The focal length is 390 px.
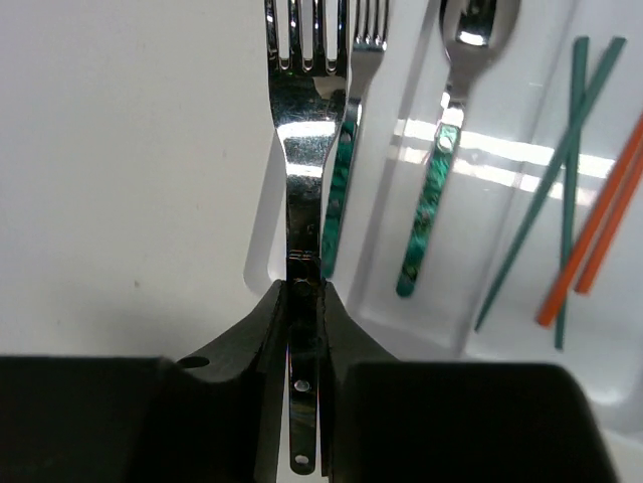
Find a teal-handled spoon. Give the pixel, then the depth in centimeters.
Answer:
(427, 226), 25.5 centimeters

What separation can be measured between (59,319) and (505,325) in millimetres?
429

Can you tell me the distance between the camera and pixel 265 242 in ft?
1.04

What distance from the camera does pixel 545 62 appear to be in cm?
23.7

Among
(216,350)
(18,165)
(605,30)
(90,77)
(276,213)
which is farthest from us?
(18,165)

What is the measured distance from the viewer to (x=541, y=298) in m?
0.25

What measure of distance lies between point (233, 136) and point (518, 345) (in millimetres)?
261

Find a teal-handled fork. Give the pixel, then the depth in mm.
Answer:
(342, 171), 279 mm

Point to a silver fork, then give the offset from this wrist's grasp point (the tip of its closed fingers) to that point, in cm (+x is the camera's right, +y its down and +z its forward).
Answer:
[304, 151], offset (0.1, -4.6, -2.7)

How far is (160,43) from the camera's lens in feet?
1.10

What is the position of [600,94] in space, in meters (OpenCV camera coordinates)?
(0.164, -0.090, 0.229)

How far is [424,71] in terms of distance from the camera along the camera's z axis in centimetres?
26.1

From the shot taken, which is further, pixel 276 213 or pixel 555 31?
pixel 276 213

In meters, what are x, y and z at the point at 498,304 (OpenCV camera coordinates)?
(0.117, 0.037, 0.259)

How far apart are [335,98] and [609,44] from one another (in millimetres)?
206

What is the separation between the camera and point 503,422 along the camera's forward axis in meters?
0.03

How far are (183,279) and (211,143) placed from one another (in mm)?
121

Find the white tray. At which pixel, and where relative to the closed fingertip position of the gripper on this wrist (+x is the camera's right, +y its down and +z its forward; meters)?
[263, 242], offset (-0.040, -0.021, 0.169)

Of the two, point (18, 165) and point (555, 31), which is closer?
point (555, 31)

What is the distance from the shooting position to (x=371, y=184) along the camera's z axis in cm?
28.1

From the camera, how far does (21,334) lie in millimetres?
438
